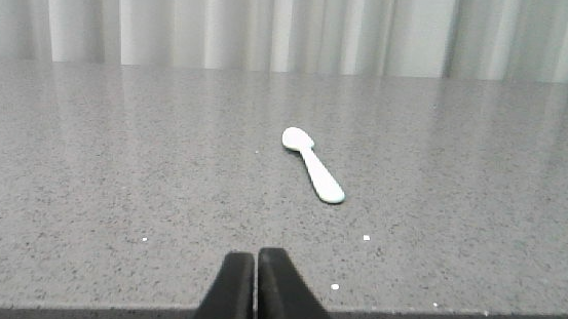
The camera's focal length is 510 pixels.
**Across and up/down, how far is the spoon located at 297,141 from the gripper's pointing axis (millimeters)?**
Right: 53 mm / down: 109 mm.

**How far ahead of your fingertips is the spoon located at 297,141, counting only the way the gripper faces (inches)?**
15.5 in.

